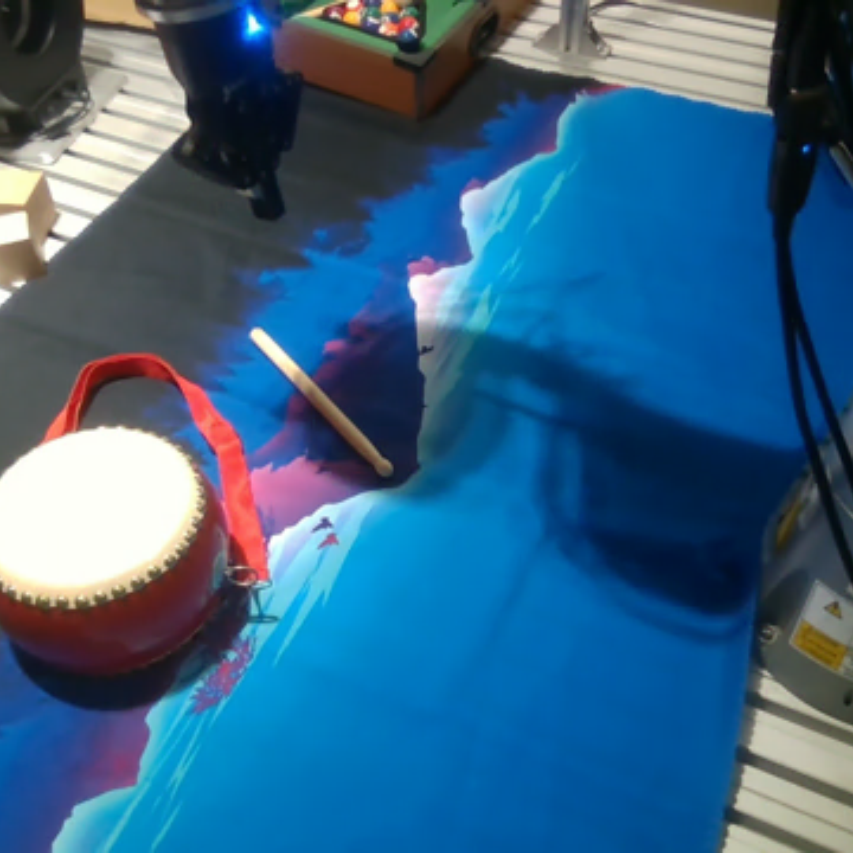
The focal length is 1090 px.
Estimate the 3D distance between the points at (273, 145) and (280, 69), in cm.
5.4
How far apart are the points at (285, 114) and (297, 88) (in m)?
0.02
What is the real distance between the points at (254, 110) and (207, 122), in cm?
4.6
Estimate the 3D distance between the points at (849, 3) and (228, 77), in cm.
39.1
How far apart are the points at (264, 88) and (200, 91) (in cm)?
5.3
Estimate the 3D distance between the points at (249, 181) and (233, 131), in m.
0.04
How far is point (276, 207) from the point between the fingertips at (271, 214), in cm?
0.8
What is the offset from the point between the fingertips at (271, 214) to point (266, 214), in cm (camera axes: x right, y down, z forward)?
-0.2, 0.3, -1.4
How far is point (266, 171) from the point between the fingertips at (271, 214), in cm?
3.7
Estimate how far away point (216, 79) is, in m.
0.72
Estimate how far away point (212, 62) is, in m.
0.71
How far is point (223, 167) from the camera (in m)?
0.76
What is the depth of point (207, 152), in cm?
74.5
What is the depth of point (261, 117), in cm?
77.8
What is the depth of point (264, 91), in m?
0.76
